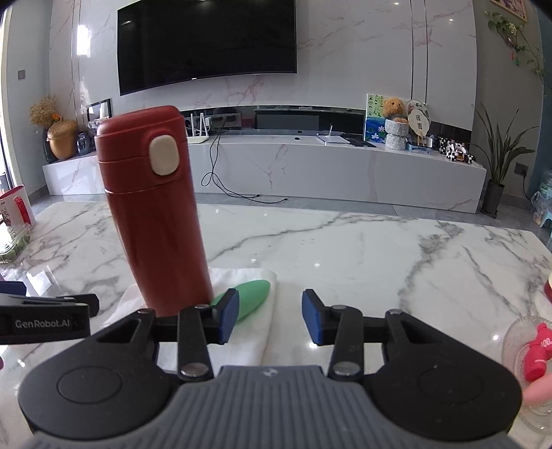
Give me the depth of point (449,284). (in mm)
Roughly 252 millimeters.
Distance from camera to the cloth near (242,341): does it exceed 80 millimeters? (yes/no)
Yes.
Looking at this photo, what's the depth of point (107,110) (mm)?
Roughly 1565 millimeters.
